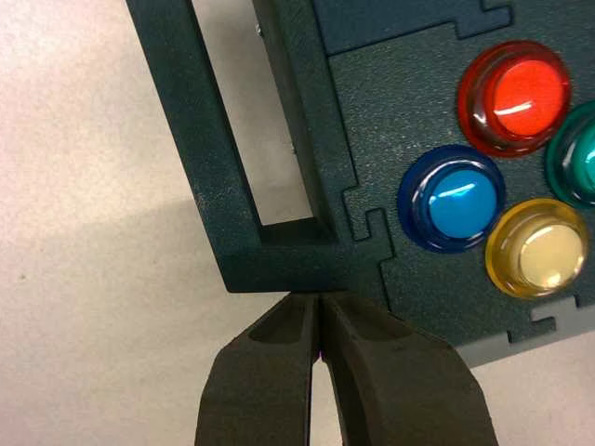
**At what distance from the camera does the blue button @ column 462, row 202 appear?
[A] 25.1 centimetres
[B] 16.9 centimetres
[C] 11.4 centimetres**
C

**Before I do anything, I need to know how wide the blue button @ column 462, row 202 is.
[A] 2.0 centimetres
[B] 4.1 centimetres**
A

